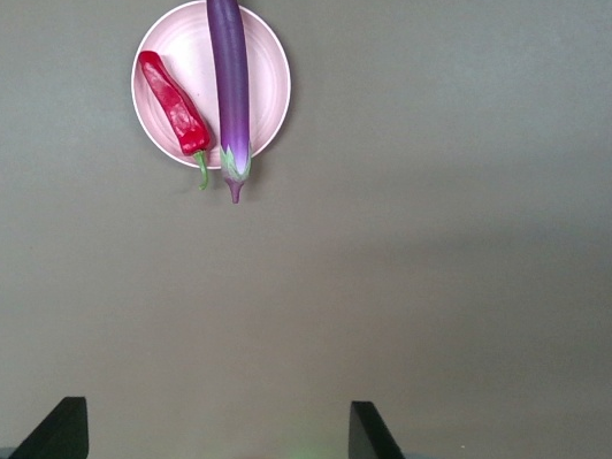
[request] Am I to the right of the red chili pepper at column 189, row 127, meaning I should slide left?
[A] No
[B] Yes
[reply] B
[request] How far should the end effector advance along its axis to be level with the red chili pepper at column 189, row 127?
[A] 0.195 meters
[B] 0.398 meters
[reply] B
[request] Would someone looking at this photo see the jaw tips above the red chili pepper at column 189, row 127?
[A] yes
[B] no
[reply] B
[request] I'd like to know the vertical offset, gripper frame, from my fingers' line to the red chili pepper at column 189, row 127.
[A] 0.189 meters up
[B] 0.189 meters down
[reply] A
